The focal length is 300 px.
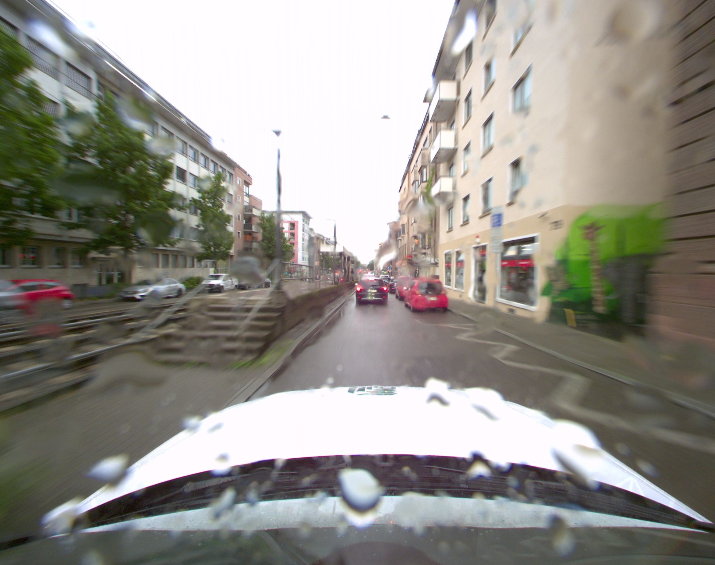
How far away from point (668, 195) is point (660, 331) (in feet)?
8.24

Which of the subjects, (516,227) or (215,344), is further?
(516,227)

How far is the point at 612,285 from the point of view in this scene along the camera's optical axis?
830cm

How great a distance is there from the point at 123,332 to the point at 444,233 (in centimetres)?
1954

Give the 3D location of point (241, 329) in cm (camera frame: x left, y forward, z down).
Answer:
(232, 608, 93)

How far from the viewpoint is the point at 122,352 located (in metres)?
6.15

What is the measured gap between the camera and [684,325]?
4.96 metres

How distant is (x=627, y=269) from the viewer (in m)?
8.26

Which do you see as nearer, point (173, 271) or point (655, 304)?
point (655, 304)

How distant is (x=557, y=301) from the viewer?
865 cm

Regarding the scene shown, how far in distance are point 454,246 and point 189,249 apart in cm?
2998

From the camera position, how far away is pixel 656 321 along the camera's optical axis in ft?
17.8

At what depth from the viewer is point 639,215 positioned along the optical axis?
26.8ft

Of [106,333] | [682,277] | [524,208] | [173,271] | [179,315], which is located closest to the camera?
[682,277]

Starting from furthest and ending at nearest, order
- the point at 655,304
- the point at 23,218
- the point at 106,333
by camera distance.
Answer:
the point at 23,218, the point at 106,333, the point at 655,304

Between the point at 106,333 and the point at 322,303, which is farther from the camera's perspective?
the point at 322,303

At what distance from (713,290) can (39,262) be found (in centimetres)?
3050

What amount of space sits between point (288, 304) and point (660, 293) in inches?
301

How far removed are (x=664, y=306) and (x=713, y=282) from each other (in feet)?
2.98

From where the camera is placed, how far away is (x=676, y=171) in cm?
512

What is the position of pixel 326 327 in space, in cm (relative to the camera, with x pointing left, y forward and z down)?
(94, 918, 136)

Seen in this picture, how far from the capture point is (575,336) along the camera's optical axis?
7.09 meters

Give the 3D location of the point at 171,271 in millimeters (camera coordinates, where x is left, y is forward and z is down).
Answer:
(19836, 32322, -1243)
